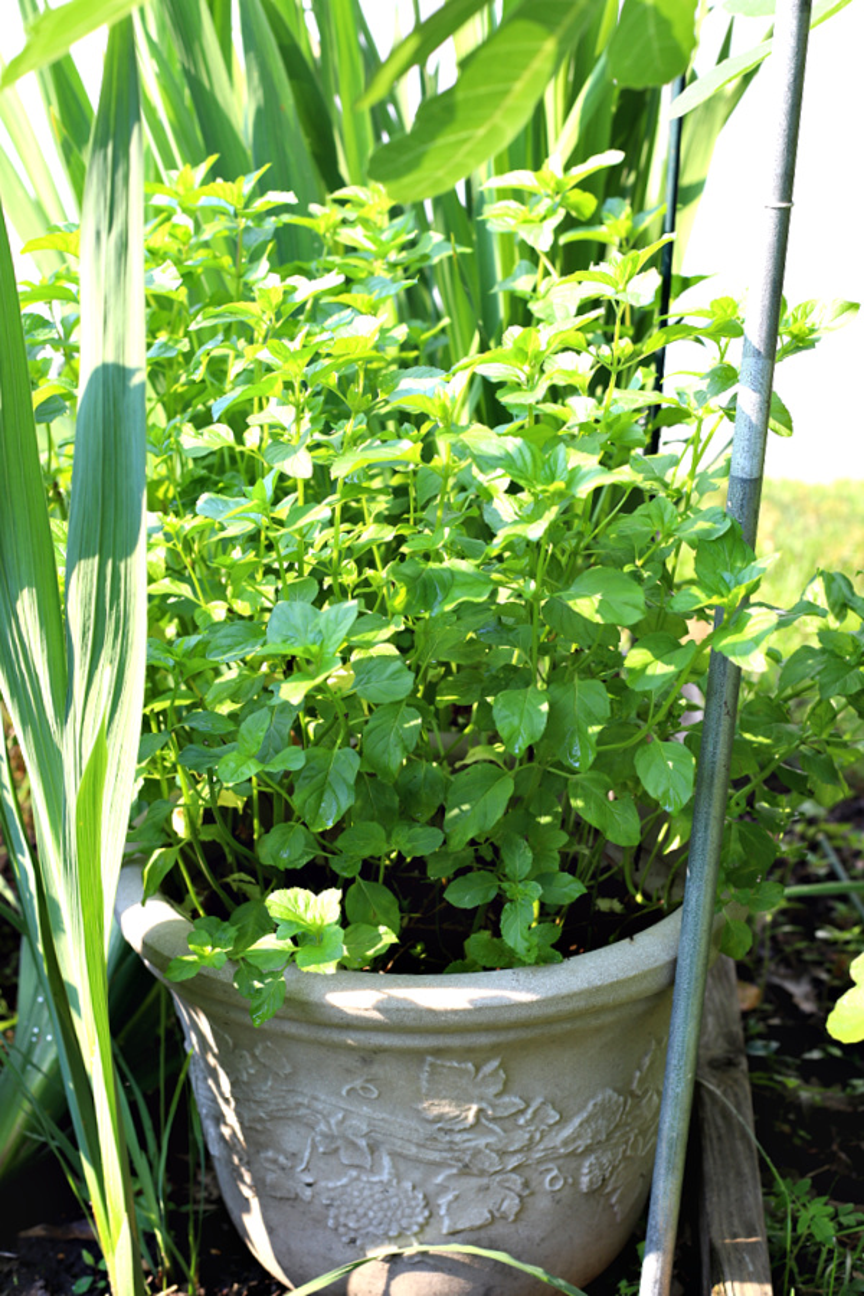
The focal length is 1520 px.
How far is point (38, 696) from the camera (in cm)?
87.1
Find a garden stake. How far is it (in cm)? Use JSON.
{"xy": [668, 246], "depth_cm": 113.9}
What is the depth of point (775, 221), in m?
0.819
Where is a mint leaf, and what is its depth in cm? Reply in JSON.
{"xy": [475, 802], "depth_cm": 91.7}
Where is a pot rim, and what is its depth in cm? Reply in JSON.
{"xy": [414, 991], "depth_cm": 92.0}
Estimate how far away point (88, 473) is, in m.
0.836
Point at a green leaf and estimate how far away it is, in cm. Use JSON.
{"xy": [576, 720], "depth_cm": 88.6}
